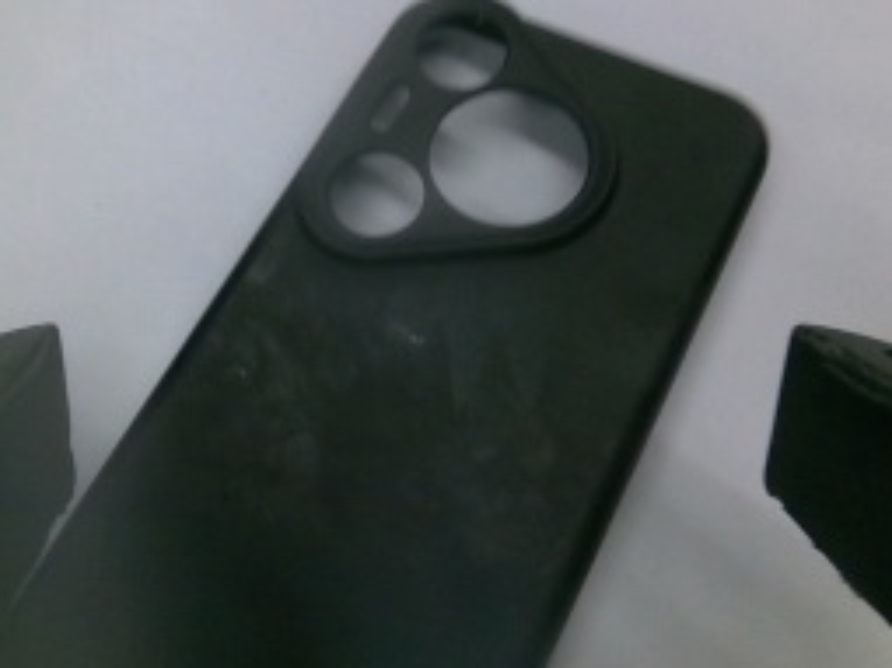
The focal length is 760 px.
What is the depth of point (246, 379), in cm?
12.9
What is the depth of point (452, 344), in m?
0.127
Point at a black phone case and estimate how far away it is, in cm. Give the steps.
Pixel: (320, 557)
Edges: (190, 336), (604, 525)
Apparent size = sqrt((604 - 190)**2 + (525 - 336)**2) = 455 px
Physical size ~ 7.4 cm
Depth = focal length * physical size / apparent size = 760 * 7.4 / 455 = 12.4 cm
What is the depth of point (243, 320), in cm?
13.3
